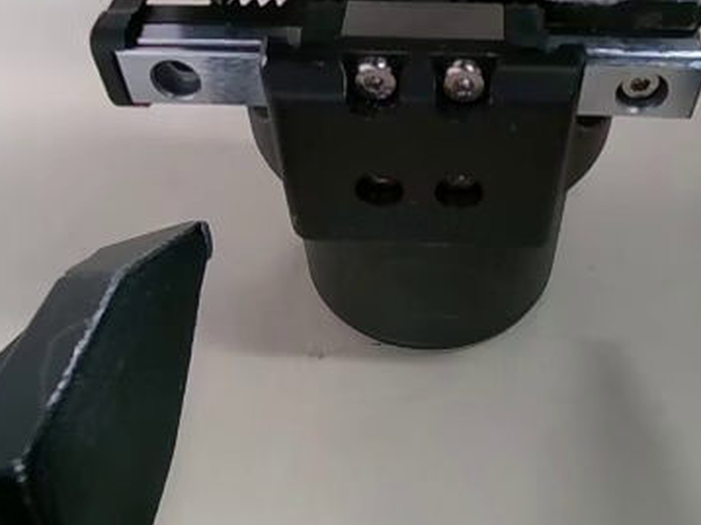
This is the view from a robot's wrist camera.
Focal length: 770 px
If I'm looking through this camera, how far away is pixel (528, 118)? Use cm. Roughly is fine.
I'd estimate 8 centimetres.

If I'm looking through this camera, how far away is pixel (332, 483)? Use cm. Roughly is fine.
I'd estimate 12 centimetres.

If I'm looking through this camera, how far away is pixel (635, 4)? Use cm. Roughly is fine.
I'd estimate 8 centimetres.

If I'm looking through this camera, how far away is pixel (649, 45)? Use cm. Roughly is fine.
I'd estimate 9 centimetres.

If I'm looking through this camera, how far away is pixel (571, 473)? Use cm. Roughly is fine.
I'd estimate 12 centimetres.

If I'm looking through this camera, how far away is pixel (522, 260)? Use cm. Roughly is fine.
I'd estimate 12 centimetres.

